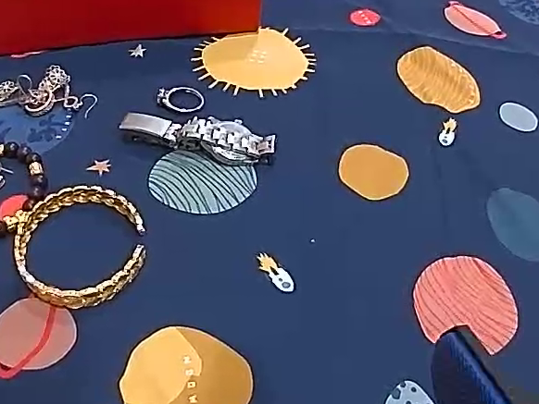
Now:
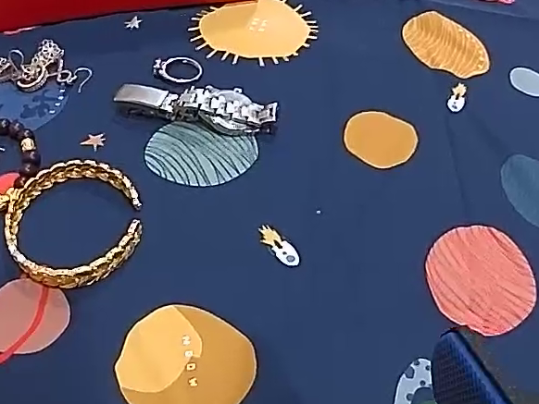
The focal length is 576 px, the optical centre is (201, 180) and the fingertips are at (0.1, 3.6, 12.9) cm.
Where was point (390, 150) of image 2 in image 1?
[382, 182]
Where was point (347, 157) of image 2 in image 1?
[341, 188]
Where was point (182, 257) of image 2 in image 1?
[184, 281]
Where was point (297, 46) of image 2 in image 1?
[295, 79]
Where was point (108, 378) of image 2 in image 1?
[112, 394]
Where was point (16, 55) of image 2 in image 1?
[23, 79]
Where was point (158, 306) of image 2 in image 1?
[161, 327]
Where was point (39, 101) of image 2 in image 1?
[46, 125]
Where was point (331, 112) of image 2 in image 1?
[326, 144]
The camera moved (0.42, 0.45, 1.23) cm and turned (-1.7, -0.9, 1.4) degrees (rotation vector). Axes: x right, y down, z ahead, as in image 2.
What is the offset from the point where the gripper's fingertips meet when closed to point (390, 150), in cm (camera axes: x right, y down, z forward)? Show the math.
Match in image 1: (382, 182)
Lens distortion: too large to triangulate
Estimated depth: about 24.6 cm
Right of the camera: about 8.4 cm
Down from the camera: about -1.3 cm
From the fingertips = (right, down, depth) - fingertips = (8.4, -1.3, 24.6) - (0.1, 3.6, 12.9) = (8.3, -4.9, 11.7) cm
Would closing now pinch that exact spot? no
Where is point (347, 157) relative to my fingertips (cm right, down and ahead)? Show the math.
Match in image 1: (341, 188)
Lens distortion: too large to triangulate
Estimated depth: about 24.5 cm
Right of the camera: about 6.4 cm
Down from the camera: about -1.0 cm
From the fingertips = (right, down, depth) - fingertips = (6.4, -1.0, 24.5) - (0.1, 3.6, 12.9) = (6.3, -4.6, 11.6) cm
Would closing now pinch that exact spot? no
